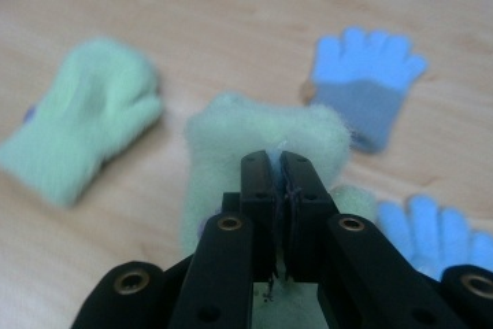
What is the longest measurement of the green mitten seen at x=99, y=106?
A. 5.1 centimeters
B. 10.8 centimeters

B

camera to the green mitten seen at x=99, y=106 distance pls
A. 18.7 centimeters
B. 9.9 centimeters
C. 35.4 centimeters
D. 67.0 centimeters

A

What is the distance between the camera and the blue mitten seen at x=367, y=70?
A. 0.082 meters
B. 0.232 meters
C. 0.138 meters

B

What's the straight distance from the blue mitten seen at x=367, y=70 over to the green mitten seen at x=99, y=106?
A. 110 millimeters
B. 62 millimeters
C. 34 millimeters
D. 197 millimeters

D

